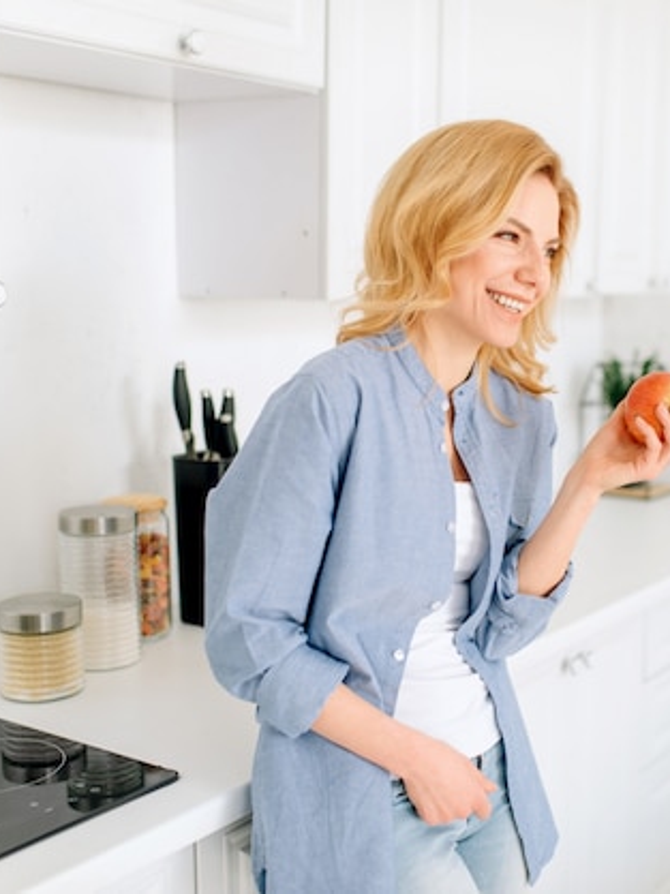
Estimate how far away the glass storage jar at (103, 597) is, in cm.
180.9
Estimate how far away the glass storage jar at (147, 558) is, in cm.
191.2
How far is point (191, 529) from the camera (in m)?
1.96
